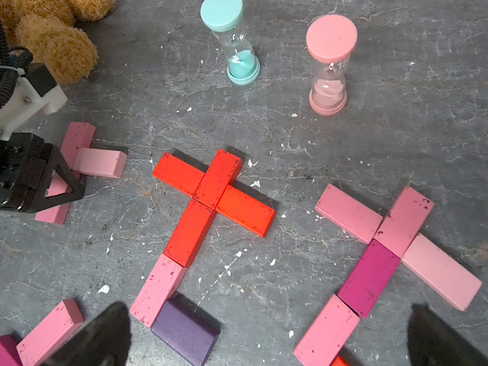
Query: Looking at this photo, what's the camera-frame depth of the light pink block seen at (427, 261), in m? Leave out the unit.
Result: 0.251
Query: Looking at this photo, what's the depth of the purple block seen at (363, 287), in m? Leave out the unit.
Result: 0.253
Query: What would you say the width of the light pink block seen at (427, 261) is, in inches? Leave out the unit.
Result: 1.2
